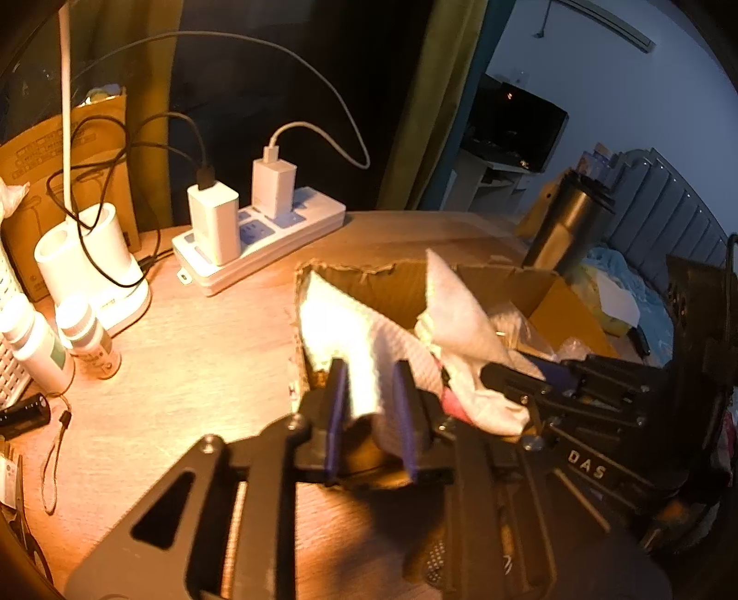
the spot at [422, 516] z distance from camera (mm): 137
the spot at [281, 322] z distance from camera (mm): 221
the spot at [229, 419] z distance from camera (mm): 155
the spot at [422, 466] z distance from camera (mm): 68
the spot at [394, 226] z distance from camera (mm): 368
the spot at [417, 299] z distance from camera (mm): 215
